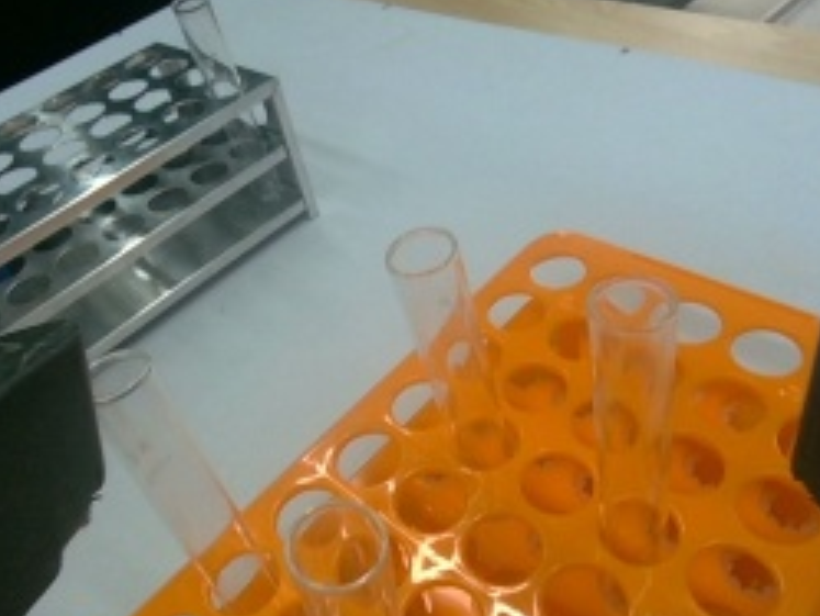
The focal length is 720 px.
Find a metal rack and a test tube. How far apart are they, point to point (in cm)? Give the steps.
Metal rack: pixel (116, 192), depth ≈ 28.0 cm
Test tube: pixel (630, 301), depth ≈ 12.8 cm
Gap in the image plane ≈ 16.0 cm
Depth gap = 28.0 - 12.8 = 15.2 cm
Straight-line distance = √(gap in the image plane² + depth gap²) = √(16.0² + 15.2²) = 22.1 cm
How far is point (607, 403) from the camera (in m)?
0.13
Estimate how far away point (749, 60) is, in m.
0.43
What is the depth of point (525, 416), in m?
0.19
